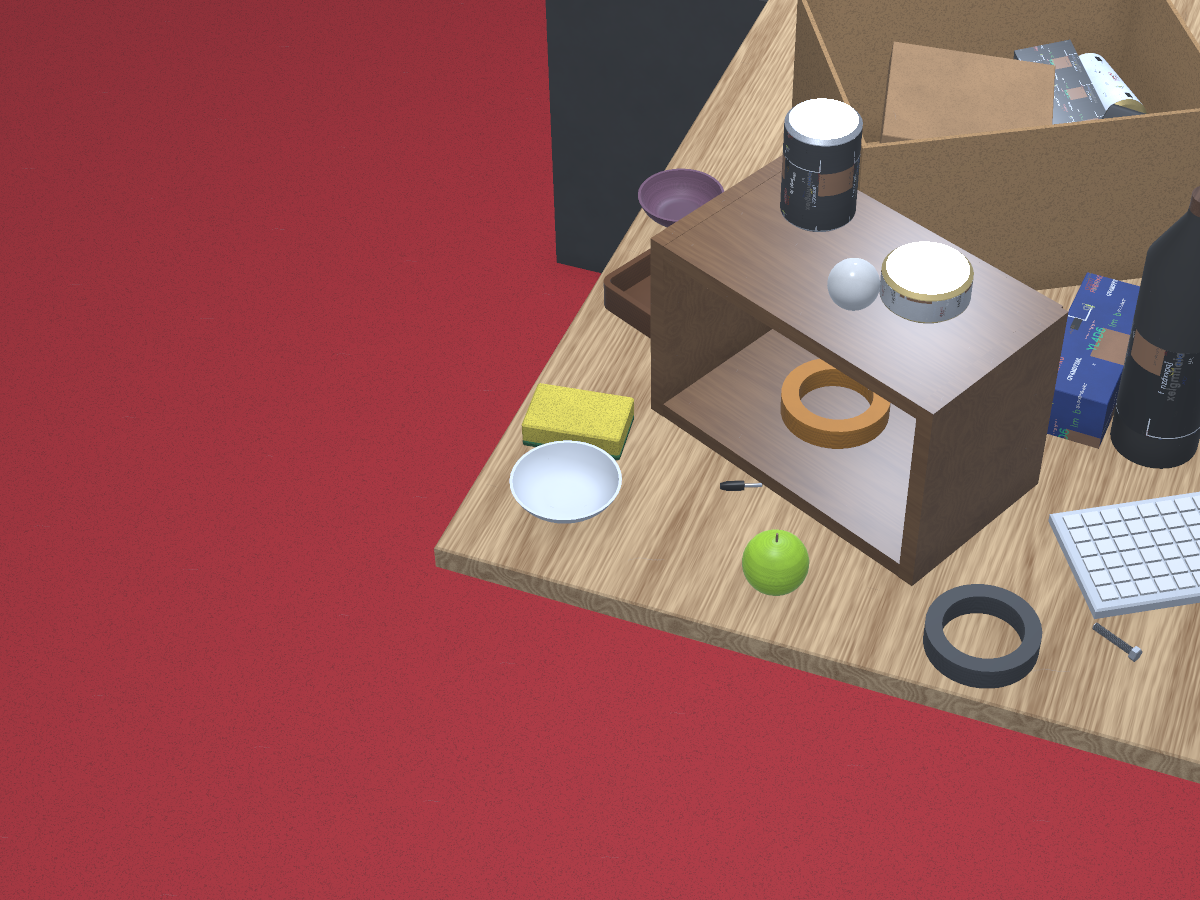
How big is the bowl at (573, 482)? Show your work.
Actual size ~ 11.0 cm
Endpoints: (510, 482), (621, 482)
Apparent size = 621 - 510 = 111 px
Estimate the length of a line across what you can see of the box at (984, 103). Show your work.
Actual size ~ 18.0 cm
Endpoints: (886, 92), (1052, 112)
Apparent size = sqrt((1052 - 886)**2 + (112 - 92)**2) = 167 px
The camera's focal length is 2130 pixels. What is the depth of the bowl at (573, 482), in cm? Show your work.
Depth = focal length * actual size / apparent size = 2130 * 11.0 / 111 = 211.1 cm
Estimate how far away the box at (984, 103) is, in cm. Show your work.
Depth = focal length * actual size / apparent size = 2130 * 18.0 / 167 = 229.6 cm
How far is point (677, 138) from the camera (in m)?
3.520
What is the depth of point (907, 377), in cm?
191.7
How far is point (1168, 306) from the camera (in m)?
2.009
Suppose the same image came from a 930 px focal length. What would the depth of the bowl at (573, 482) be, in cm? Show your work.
Depth = focal length * actual size / apparent size = 930 * 11.0 / 111 = 92.2 cm
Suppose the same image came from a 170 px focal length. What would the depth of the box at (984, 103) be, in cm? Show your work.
Depth = focal length * actual size / apparent size = 170 * 18.0 / 167 = 18.3 cm
